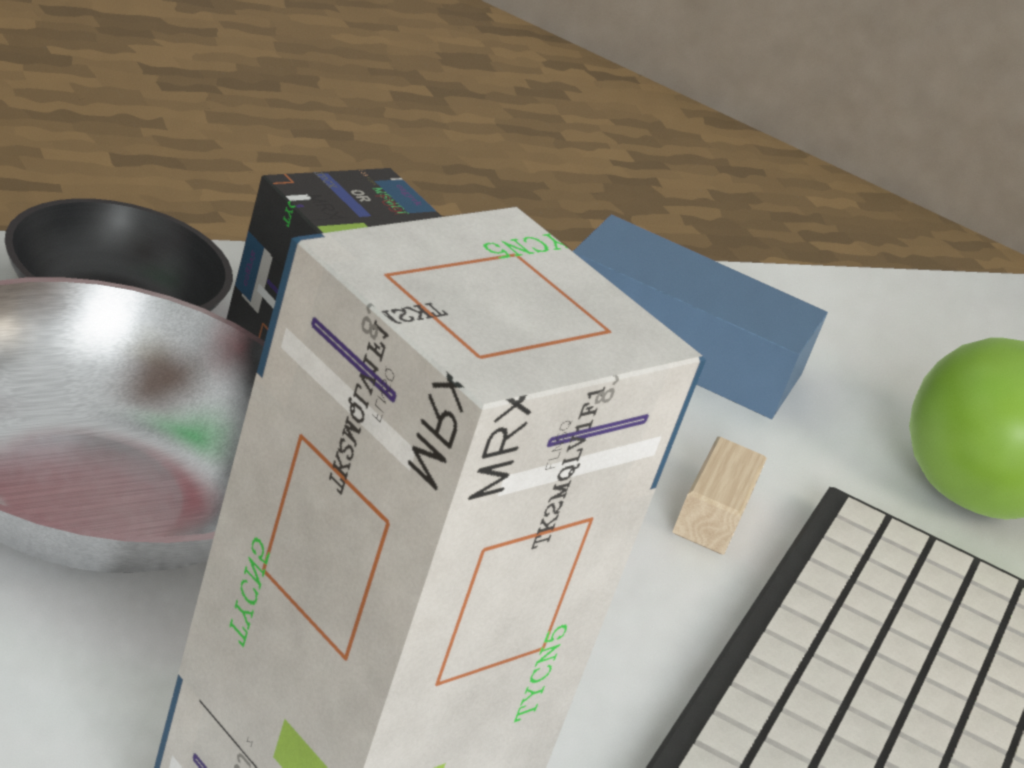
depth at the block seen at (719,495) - 0.781 meters
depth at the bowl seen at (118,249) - 0.831 meters
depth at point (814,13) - 3.172 meters
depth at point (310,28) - 3.112 meters
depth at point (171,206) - 2.516 meters
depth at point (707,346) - 0.884 meters
